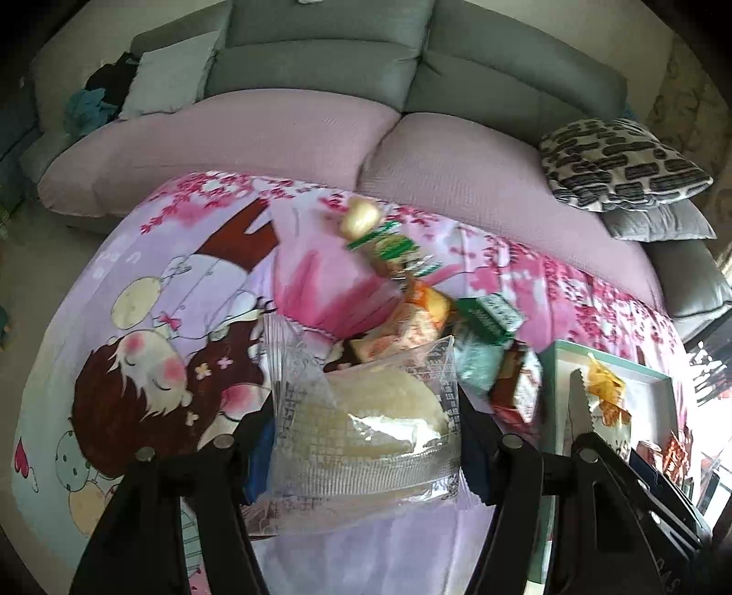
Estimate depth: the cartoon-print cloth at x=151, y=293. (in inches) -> Approximately 8.8 in
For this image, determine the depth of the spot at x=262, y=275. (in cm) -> Approximately 25.5 cm
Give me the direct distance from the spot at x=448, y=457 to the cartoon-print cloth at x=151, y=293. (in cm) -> Approximately 29.0 cm
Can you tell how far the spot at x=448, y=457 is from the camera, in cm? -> Approximately 8.5 cm
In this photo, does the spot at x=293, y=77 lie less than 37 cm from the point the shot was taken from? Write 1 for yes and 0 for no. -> 0
